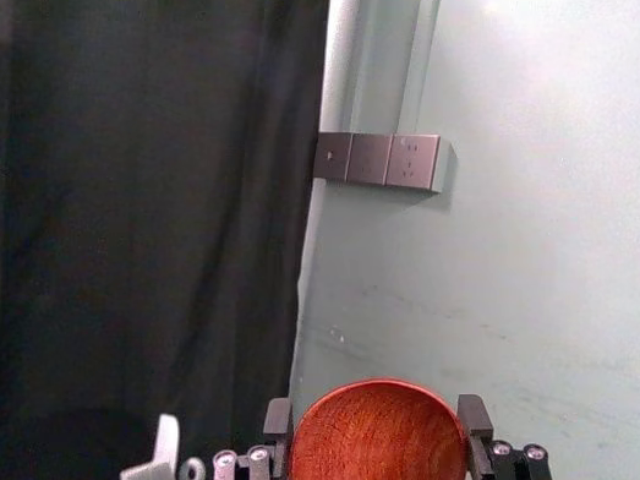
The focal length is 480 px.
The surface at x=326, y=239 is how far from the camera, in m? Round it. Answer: 0.95 m
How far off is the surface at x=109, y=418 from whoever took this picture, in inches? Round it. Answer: 33 in
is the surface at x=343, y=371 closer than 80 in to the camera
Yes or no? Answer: Yes
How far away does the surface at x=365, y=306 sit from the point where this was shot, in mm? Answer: 870 mm
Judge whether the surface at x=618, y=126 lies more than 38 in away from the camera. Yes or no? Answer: No
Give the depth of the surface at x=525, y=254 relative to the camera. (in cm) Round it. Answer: 68 cm
